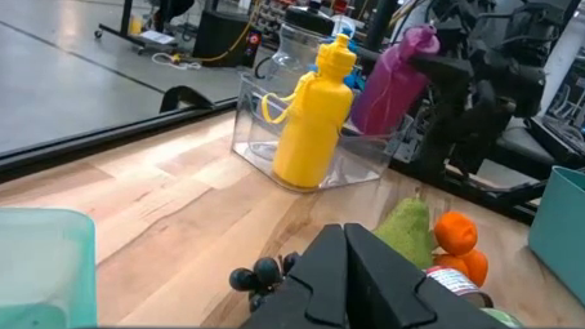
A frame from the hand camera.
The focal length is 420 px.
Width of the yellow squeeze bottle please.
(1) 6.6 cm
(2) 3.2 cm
(1) 6.6 cm
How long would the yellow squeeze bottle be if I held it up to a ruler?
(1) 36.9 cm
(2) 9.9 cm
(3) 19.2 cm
(3) 19.2 cm
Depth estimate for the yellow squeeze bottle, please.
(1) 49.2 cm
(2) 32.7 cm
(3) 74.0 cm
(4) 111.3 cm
(1) 49.2 cm
